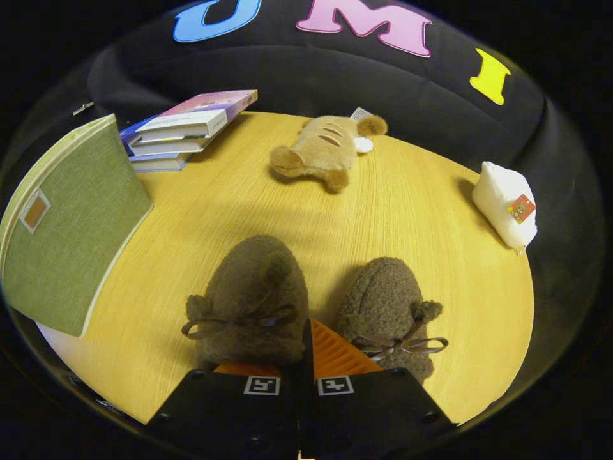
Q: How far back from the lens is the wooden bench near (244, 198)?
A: ~0.288 m.
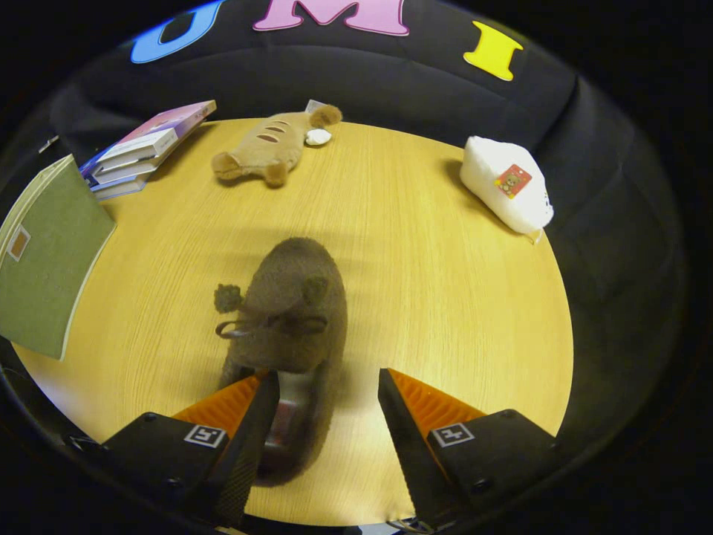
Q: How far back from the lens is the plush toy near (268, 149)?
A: ~0.281 m.
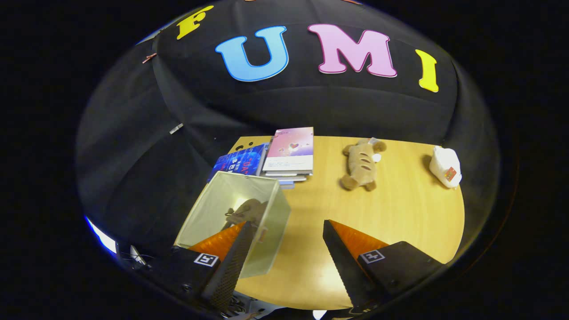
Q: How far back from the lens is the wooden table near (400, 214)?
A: ~0.320 m.
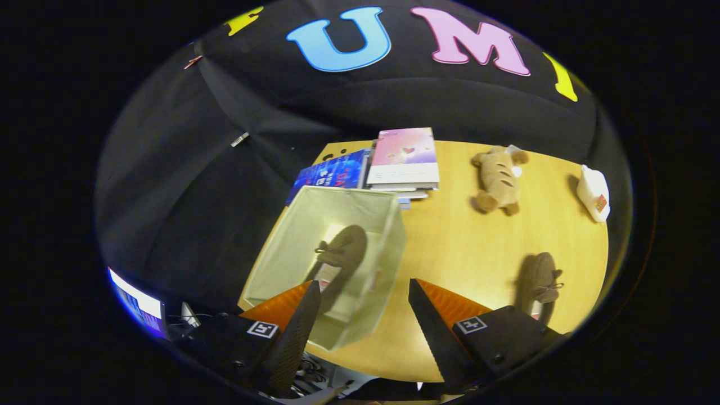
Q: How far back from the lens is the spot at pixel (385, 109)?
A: ~0.560 m.
